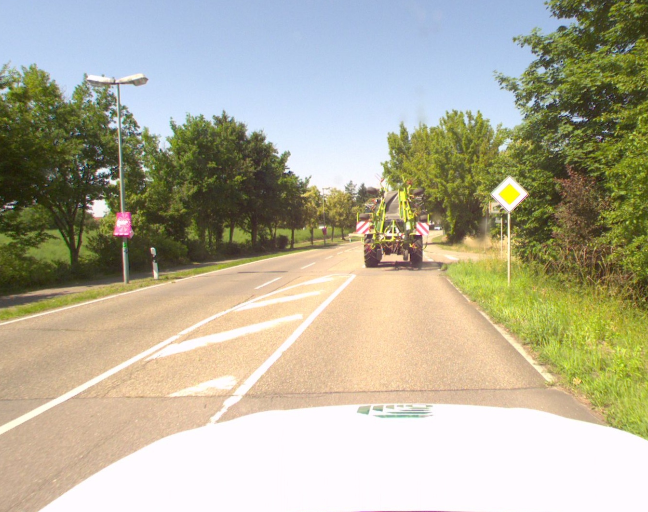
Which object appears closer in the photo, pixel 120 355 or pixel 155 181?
pixel 120 355

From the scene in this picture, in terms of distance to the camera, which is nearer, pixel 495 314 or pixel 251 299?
pixel 495 314

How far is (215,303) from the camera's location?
1040 cm

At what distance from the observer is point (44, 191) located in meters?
20.0

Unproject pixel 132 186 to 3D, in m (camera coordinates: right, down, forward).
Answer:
(-9.17, -3.44, 24.39)

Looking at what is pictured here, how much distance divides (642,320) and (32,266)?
19.2 meters

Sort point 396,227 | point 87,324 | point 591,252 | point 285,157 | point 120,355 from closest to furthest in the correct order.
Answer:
point 120,355 < point 591,252 < point 87,324 < point 396,227 < point 285,157

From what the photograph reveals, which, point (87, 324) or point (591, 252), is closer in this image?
point (591, 252)

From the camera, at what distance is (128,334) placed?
7.72m

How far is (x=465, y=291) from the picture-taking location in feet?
33.5

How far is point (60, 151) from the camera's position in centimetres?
1856

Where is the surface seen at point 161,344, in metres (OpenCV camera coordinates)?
(-2.16, 1.19, 6.89)

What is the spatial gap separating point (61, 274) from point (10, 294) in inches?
107

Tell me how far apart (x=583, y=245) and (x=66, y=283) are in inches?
752

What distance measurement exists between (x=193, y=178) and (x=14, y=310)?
70.3ft

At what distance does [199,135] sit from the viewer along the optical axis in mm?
33144

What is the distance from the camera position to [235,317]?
8.74m

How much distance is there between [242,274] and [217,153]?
19.5m

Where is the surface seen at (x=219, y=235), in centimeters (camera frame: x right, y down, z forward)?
(-838, -173, 4040)

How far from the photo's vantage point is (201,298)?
11482mm

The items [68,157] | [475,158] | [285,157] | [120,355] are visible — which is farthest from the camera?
[285,157]

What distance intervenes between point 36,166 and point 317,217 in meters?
44.3

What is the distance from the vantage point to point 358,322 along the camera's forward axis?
25.5 ft
